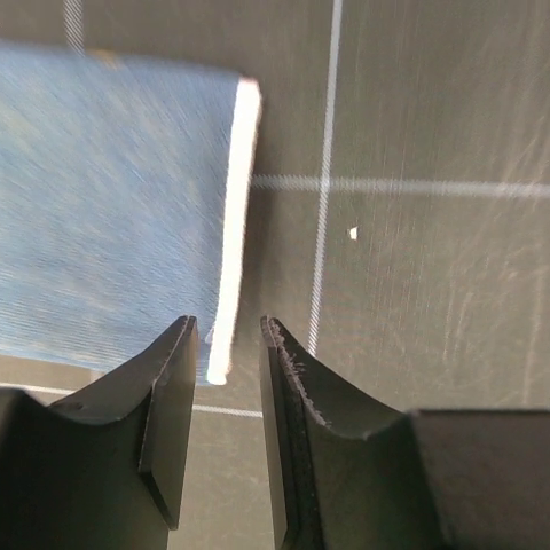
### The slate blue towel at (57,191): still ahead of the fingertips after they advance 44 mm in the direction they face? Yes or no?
Yes.

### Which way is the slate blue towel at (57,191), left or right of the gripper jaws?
Left.

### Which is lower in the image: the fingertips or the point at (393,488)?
The point at (393,488).

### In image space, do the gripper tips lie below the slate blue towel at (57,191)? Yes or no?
Yes.

